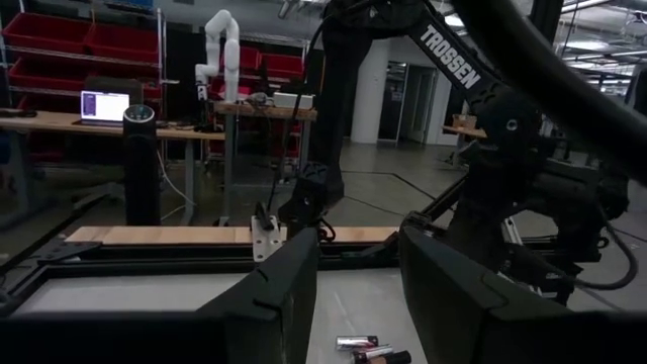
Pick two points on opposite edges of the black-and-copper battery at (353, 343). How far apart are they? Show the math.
True size ≈ 4.9 cm
Edges: (336, 343), (378, 343)
Apparent size = 378 − 336 = 42 px
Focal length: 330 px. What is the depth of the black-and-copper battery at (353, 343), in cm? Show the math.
Distance = focal length × true size / apparent size = 330 × 4.9 / 42 = 38.5 cm
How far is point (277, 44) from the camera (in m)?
4.238
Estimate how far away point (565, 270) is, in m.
0.663
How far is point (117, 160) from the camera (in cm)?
272.2
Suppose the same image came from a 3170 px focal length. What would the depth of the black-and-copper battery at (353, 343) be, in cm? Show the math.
Distance = focal length × true size / apparent size = 3170 × 4.9 / 42 = 369.8 cm
